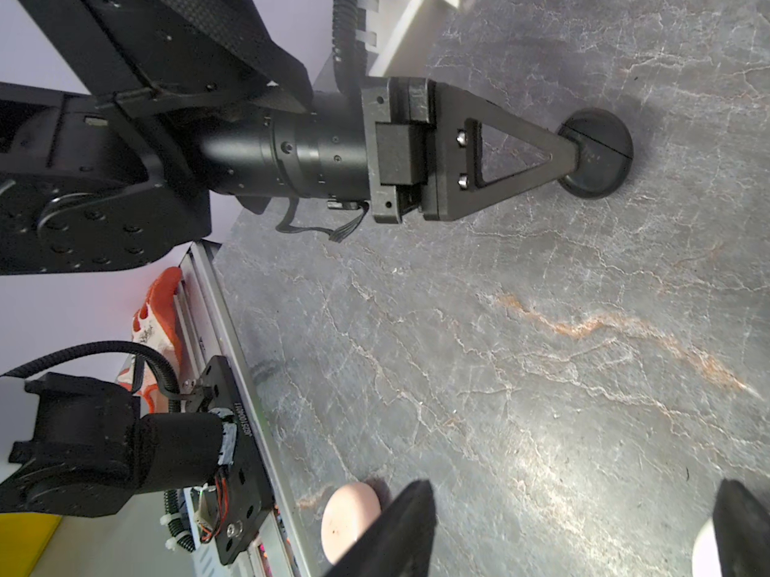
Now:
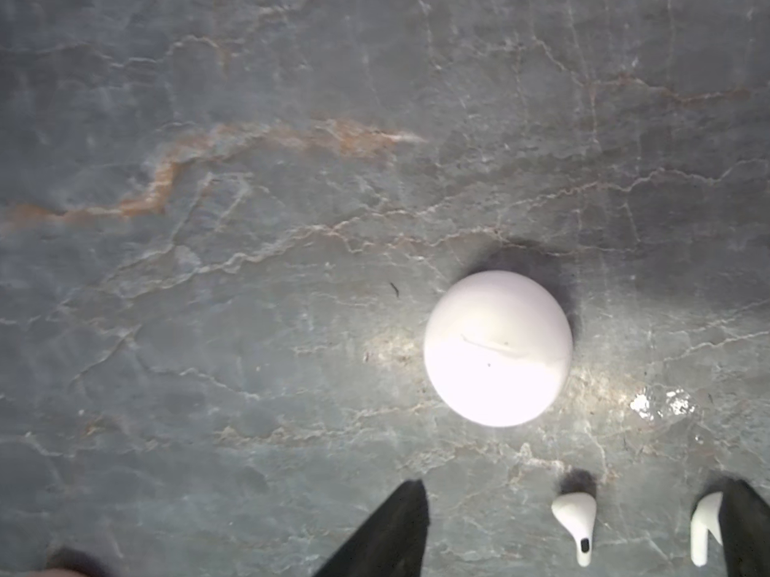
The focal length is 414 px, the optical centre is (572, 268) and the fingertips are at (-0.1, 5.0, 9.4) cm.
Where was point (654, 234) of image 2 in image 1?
out of view
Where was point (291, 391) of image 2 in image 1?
[576, 489]
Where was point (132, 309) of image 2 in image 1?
[523, 377]
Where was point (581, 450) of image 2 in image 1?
out of view
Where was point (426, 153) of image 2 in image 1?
[758, 406]
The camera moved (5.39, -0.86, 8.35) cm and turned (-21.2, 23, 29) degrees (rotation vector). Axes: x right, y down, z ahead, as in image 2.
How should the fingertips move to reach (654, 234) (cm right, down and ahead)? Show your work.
Same point in image 1: out of view, so can't triangulate
Depth ≈ 13.5 cm
Right of the camera = (x - centre x) × depth / focal length = (654 - 572) × 13.5 / 414 = 2.7 cm
Down from the camera = (y - centre y) × depth / focal length = (234 - 268) × 13.5 / 414 = -1.1 cm
From the fingertips = (right, down, depth) - fingertips = (2.7, -1.1, 13.5) - (-0.1, 5.0, 9.4) = (2.8, -6.1, 4.1) cm
Between the fingers? no
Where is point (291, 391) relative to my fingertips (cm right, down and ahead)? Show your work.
Same point in image 1: (576, 489)
Lens distortion: small
Corrected for the turn = (576, 489) rotated by (21.2, -23, -29) degrees = (481, 340)
Disparity in x = 481 - 291 = 190 px
Pixels from centre = 481 - 572 = -91 px
Depth = (focal length × move right - pixels from centre × move ahead) / disparity = (414 × 5.39 - (-91) × 8.35) / 190 = (2231.46 - (-759.85)) / 190 = 2991.31 / 190 = 15.7 cm
Right of the camera ≈ -10.7 cm
Down from the camera ≈ 4.4 cm
From the fingertips = (right, down, depth) - fingertips = (-10.7, 4.4, 15.7) - (-0.1, 5.0, 9.4) = (-10.6, -0.6, 6.3) cm
Between the fingers? no
